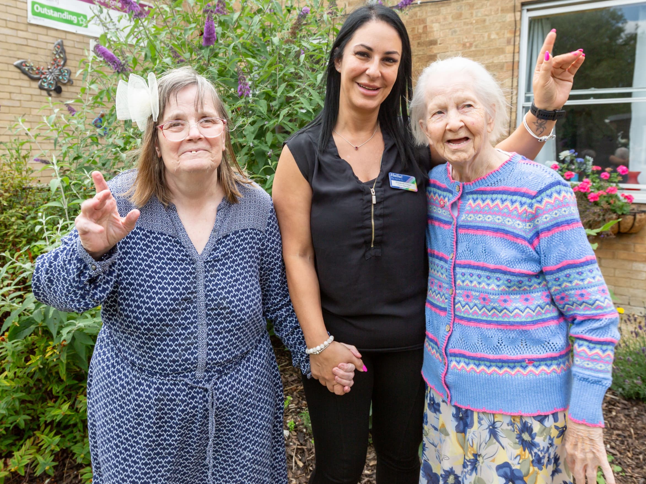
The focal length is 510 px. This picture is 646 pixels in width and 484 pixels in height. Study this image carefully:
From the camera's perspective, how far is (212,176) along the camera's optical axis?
1.50 metres

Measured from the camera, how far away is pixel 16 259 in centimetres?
253

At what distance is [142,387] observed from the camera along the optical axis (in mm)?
1407

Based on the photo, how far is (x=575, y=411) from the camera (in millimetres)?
1273

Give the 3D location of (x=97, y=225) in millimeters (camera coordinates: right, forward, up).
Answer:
(-546, 1267, 41)

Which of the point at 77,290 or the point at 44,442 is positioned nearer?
the point at 77,290

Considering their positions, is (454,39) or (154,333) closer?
(154,333)

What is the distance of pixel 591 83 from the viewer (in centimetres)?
516

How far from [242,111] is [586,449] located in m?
2.10

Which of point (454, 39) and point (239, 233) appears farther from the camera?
point (454, 39)

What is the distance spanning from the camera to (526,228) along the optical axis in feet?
4.36

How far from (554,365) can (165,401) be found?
1.04m

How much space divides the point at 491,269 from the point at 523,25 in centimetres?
486

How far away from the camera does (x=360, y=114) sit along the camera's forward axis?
160cm

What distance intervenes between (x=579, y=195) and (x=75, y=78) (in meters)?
6.10

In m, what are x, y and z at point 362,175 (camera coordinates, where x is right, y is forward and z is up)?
(0.12, 1.57, 0.20)

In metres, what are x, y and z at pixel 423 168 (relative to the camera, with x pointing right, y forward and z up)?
(0.32, 1.63, 0.24)

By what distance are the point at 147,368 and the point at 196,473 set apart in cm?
36

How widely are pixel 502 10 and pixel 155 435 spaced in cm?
544

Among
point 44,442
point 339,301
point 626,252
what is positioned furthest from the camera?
point 626,252

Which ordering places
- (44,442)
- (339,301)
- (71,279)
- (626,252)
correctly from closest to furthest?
(71,279), (339,301), (44,442), (626,252)

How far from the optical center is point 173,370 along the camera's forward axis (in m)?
1.42

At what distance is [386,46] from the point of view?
1.51m
